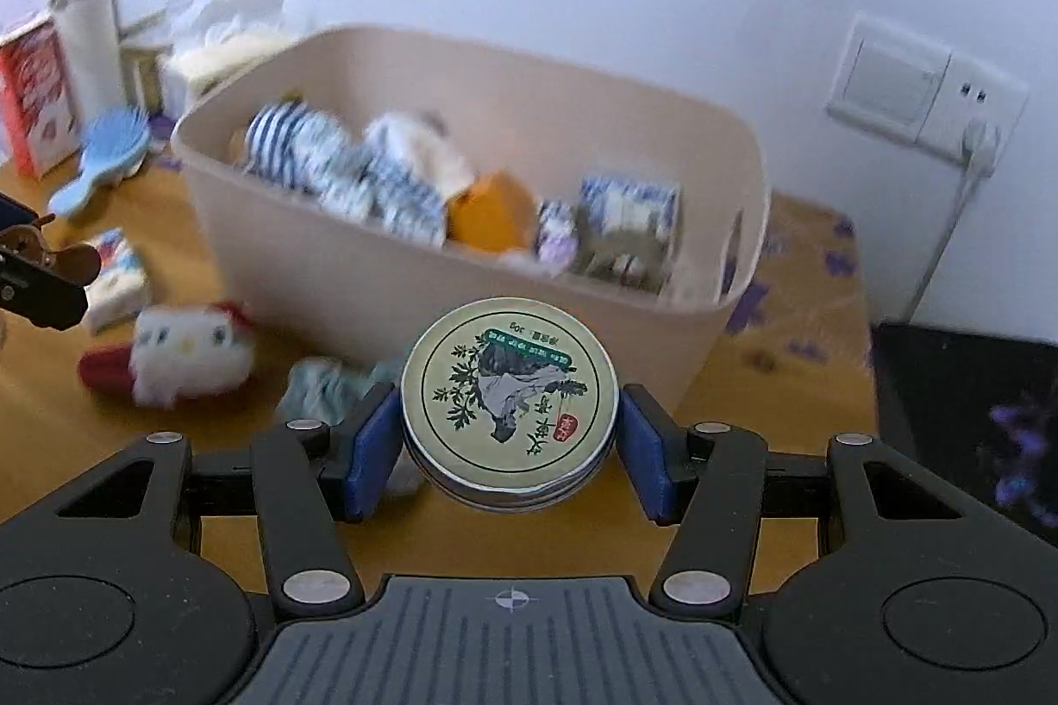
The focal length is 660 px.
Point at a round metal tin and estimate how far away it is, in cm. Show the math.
Location: (507, 390)
Opposite edges: (403, 404), (617, 404)
Size in the image = 617 - 403 = 214 px
Actual size ≈ 4.2 cm
Distance = focal length × actual size / size in the image = 660 × 4.2 / 214 = 13.0 cm
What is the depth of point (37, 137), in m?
0.436
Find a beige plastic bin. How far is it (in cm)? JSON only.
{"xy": [344, 285], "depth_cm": 28.4}
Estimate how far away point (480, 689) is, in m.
0.046
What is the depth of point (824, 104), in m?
0.466
